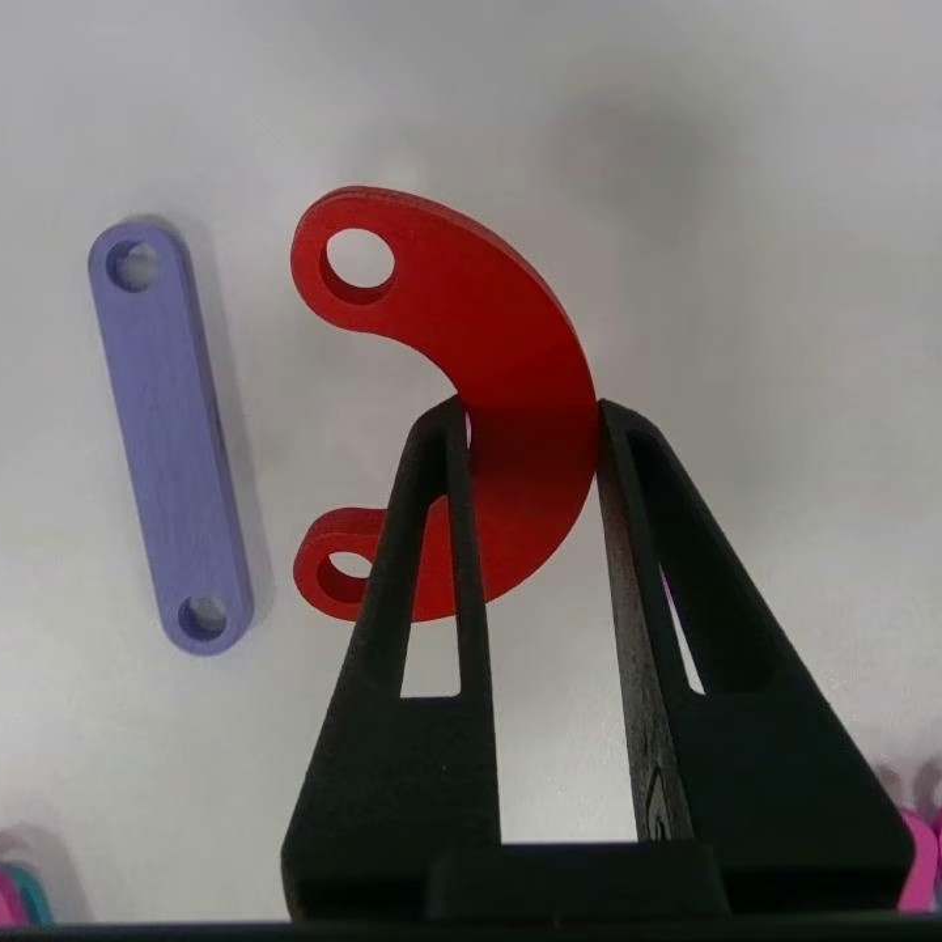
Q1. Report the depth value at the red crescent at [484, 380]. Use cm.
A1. About 12.1 cm.

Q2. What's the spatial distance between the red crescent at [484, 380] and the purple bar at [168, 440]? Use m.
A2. About 0.079 m.

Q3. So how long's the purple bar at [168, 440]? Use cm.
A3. About 8.8 cm.

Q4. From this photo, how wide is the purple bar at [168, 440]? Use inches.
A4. About 0.8 in.

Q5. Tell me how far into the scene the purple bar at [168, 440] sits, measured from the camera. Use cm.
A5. About 16.8 cm.

